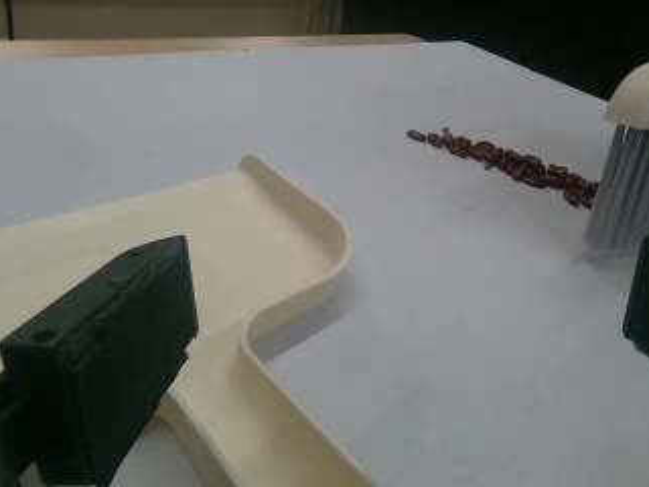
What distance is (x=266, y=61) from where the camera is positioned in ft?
1.371

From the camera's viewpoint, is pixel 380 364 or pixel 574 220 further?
pixel 574 220

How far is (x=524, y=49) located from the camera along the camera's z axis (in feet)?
3.301

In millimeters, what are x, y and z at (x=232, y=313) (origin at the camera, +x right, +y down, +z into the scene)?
(-34, 26, 169)

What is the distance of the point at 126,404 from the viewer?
0.068m

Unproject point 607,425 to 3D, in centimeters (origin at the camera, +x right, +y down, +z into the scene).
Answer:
(10.5, 6.8, 15.4)

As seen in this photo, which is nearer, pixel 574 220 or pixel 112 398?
pixel 112 398

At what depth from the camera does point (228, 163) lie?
260 mm

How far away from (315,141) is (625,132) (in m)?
0.183

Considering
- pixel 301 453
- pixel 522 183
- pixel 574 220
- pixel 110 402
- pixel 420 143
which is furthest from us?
pixel 420 143

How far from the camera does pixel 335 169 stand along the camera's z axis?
275 millimetres

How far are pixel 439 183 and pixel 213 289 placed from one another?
0.168 metres

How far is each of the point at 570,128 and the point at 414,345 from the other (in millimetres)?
364

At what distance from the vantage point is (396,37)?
684 millimetres

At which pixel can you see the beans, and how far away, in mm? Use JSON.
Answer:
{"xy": [508, 159], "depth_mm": 324}

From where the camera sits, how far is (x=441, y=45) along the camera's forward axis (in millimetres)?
617

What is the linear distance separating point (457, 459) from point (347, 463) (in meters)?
0.039

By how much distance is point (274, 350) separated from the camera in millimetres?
161
